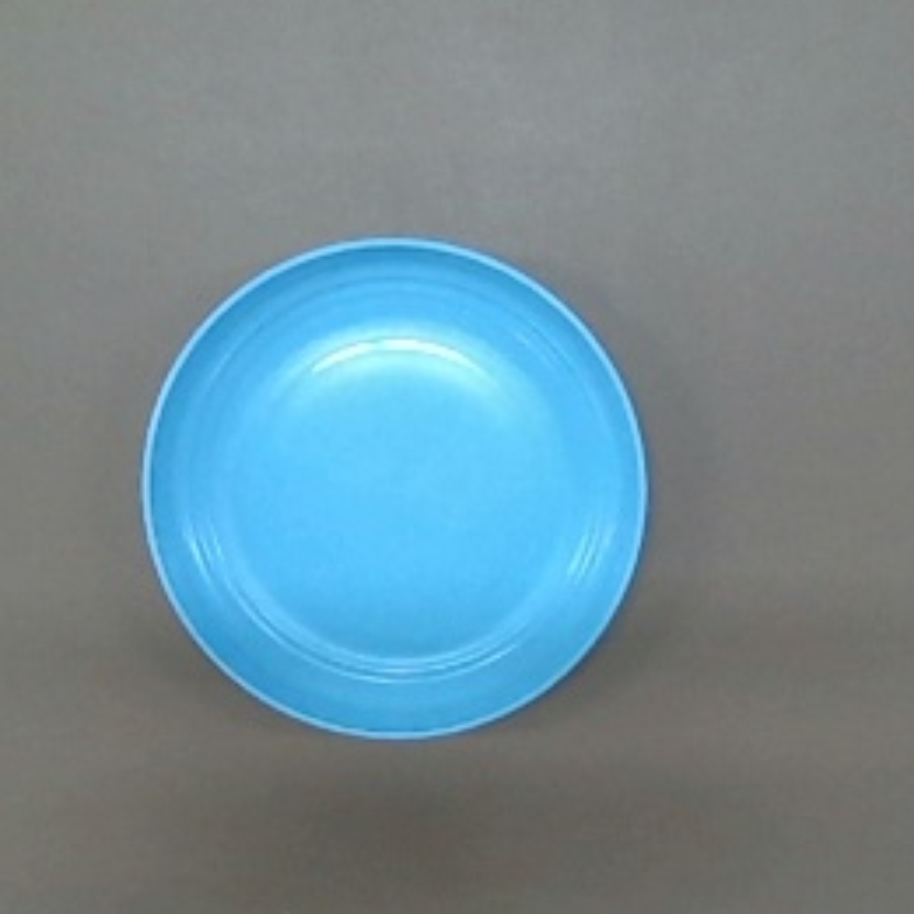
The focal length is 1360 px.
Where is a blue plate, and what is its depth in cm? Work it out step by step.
Location: (390, 446)
Endpoints: (145, 488), (646, 488)
Apparent size = 646 - 145 = 501 px
True size ≈ 19.6 cm
Distance from the camera = focal length · true size / apparent size = 1360 · 19.6 / 501 = 53.2 cm
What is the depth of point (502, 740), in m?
0.569
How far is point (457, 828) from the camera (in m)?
0.575
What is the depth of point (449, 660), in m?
0.552
